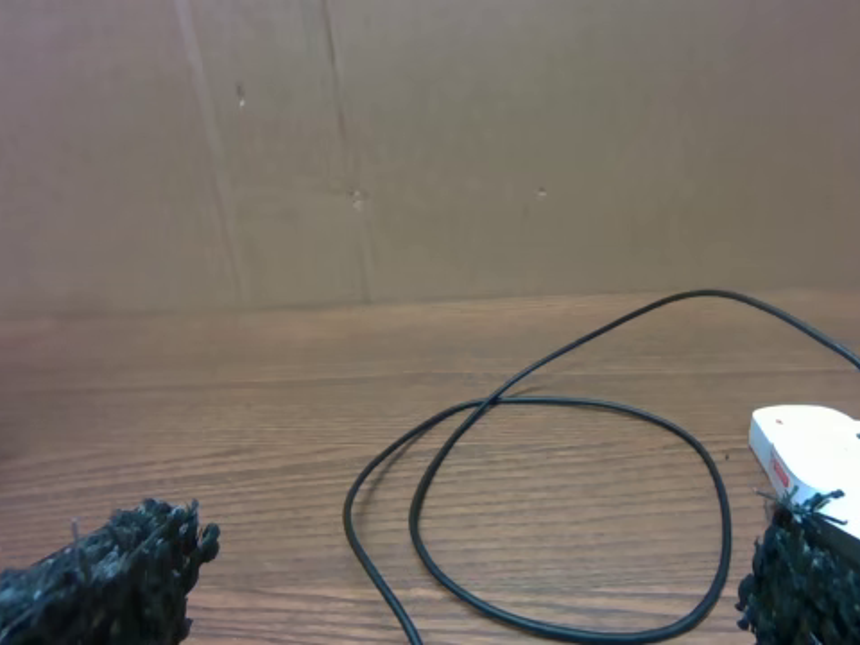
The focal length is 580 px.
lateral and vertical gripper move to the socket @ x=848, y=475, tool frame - 7 inches to the right and 5 inches down
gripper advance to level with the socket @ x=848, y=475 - 6 inches
